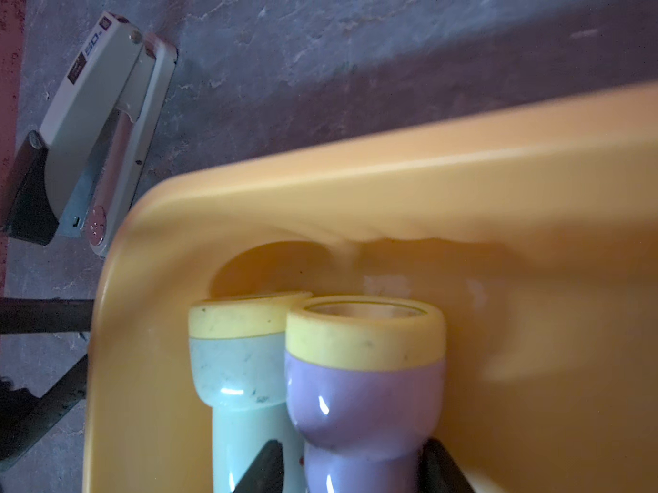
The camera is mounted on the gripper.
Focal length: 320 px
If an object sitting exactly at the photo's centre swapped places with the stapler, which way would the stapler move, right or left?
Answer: right
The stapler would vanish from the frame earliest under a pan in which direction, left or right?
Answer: right
